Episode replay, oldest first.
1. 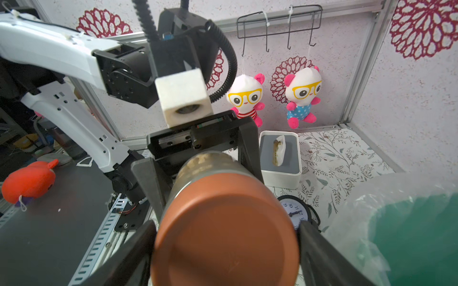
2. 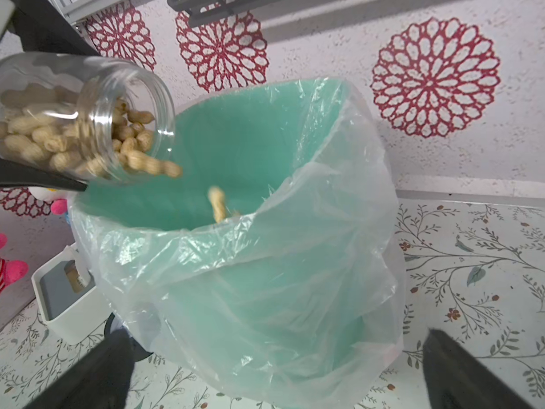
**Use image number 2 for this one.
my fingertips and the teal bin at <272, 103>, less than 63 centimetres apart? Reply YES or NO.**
YES.

